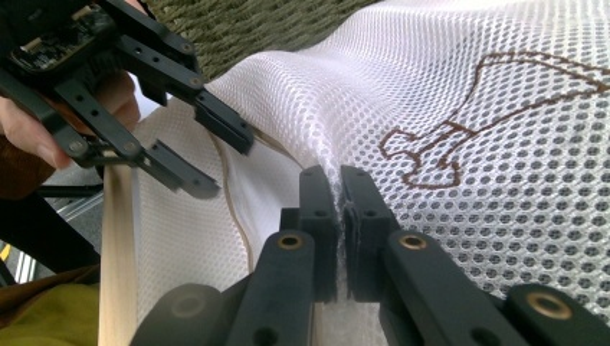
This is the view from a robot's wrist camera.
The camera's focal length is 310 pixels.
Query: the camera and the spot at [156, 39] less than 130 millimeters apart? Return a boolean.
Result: False
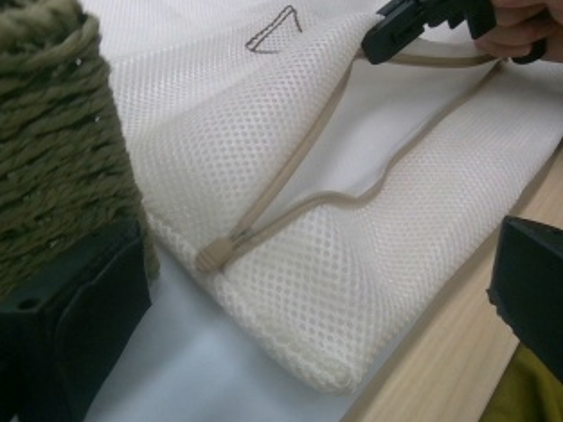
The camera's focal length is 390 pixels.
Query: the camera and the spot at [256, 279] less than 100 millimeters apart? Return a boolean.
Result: False
